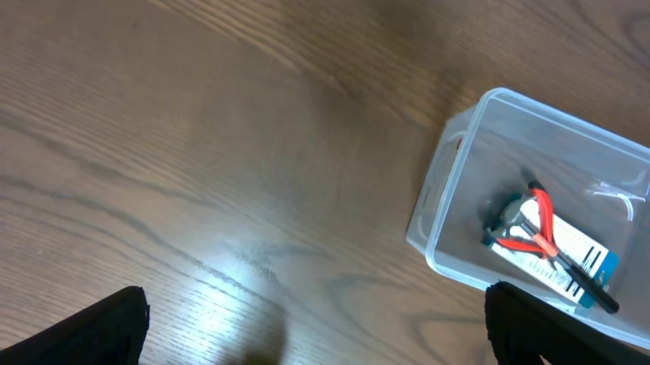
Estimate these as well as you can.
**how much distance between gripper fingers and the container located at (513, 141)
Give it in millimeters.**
401mm

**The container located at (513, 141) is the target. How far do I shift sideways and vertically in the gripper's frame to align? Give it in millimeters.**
right by 233mm, down by 60mm

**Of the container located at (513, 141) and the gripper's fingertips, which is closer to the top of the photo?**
the container located at (513, 141)

